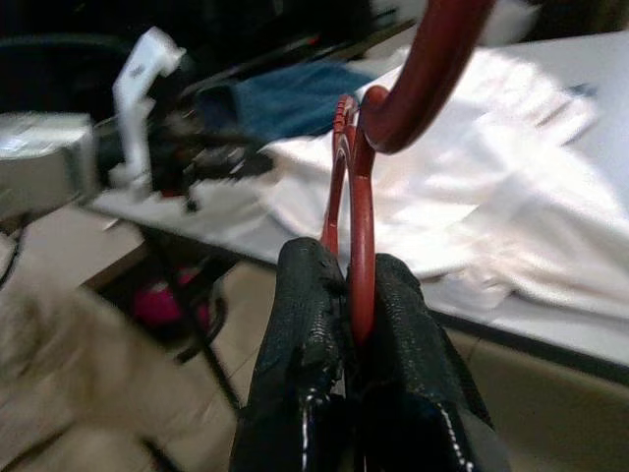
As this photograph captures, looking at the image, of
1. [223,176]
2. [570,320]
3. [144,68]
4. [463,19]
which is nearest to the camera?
[463,19]

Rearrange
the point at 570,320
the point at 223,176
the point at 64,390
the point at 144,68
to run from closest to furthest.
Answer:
the point at 570,320, the point at 144,68, the point at 223,176, the point at 64,390

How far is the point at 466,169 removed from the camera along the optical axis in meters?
0.288

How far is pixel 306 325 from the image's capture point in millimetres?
62

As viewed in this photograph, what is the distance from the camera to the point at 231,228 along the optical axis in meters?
0.380

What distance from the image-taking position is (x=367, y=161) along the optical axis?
0.073 meters

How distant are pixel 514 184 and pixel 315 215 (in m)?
0.142

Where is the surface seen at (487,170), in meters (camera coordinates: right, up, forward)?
(0.122, 0.044, 0.275)

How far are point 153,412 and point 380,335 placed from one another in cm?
59.4

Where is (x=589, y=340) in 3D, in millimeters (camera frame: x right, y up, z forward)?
(137, -52, 196)

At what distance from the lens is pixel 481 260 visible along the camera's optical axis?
0.789 feet

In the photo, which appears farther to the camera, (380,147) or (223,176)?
(223,176)

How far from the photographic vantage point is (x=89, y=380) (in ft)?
1.594

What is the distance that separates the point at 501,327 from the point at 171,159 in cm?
25.4

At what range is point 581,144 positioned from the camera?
358 millimetres

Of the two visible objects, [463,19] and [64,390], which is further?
[64,390]

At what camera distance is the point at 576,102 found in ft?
1.311

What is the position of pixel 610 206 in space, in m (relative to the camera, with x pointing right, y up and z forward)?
(0.199, 0.018, 0.264)

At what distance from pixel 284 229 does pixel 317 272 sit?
0.278 metres

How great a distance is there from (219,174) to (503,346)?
0.240 meters

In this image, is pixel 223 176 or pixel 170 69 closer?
pixel 170 69

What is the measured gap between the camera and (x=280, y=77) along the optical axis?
1.967 feet

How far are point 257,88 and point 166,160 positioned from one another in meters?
0.306
